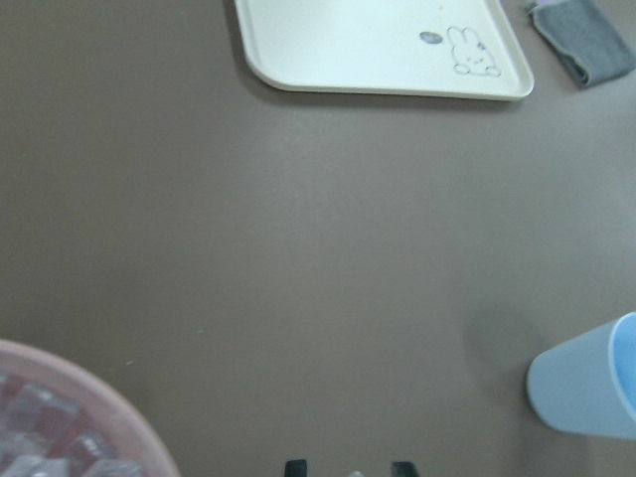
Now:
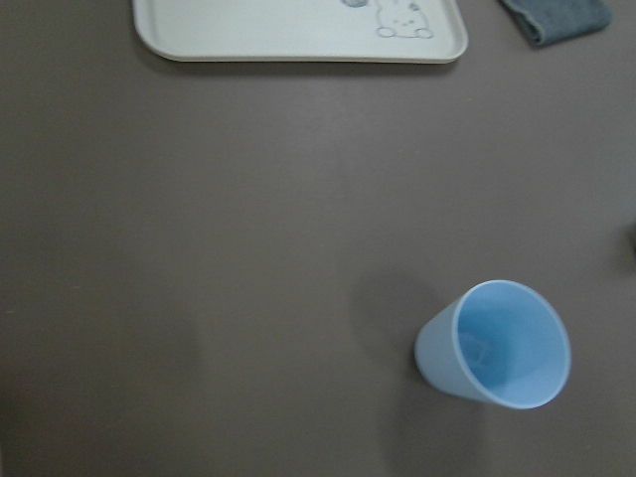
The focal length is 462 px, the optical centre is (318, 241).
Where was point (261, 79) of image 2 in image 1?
[358, 110]
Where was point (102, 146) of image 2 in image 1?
[217, 176]
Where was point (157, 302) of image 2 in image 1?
[293, 343]
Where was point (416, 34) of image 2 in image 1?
[487, 72]
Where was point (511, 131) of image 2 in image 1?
[576, 167]
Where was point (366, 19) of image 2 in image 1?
[443, 56]
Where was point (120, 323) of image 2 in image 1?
[260, 367]
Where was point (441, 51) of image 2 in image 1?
[510, 89]
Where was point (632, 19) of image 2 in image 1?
out of view
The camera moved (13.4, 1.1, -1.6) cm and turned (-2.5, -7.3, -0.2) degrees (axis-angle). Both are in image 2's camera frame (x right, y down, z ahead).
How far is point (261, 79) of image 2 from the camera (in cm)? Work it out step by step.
Same point in image 1: (358, 110)
Lens distortion: small
With the camera's turn undone = (358, 110) rotated by (2.5, 7.3, 0.2) degrees = (420, 85)
Parallax in x = 420 − 261 = 159 px
Pixels from centre = 420 − 318 = 102 px
Depth = (focal length × move right − pixels from centre × move ahead) ÷ parallax = (462 × 13.4 − 102 × (-1.6)) ÷ 159 = (6190.8 − (-163.2)) ÷ 159 = 6354 ÷ 159 = 40.0 cm
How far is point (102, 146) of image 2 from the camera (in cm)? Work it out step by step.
Same point in image 1: (217, 176)
Lens distortion: small
With the camera's turn undone = (217, 176) rotated by (2.5, 7.3, 0.2) degrees = (277, 156)
Parallax in x = 277 − 102 = 175 px
Pixels from centre = 277 − 318 = -41 px
Depth = (focal length × move right − pixels from centre × move ahead) ÷ parallax = (462 × 13.4 − (-41) × (-1.6)) ÷ 175 = (6190.8 − 65.6) ÷ 175 = 6125.2 ÷ 175 = 35.0 cm
